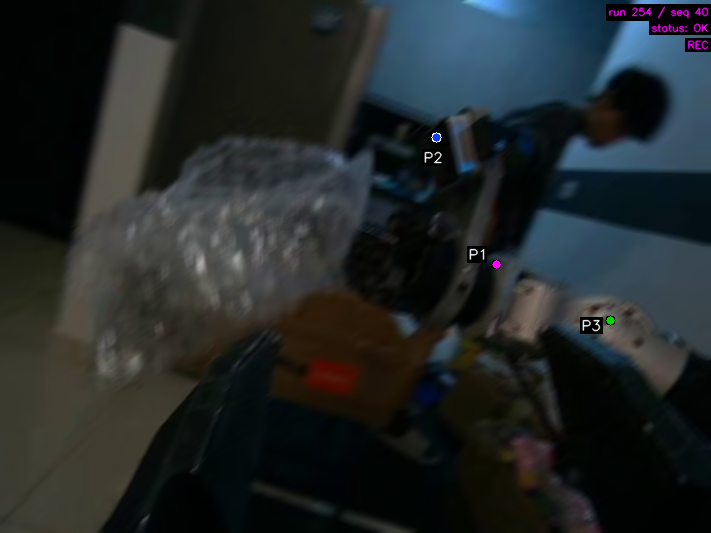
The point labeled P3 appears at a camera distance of 10.8 in.
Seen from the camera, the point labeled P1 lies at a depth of 10.4 in.
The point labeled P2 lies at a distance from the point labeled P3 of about 6.0 in.
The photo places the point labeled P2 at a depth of 9.6 in.
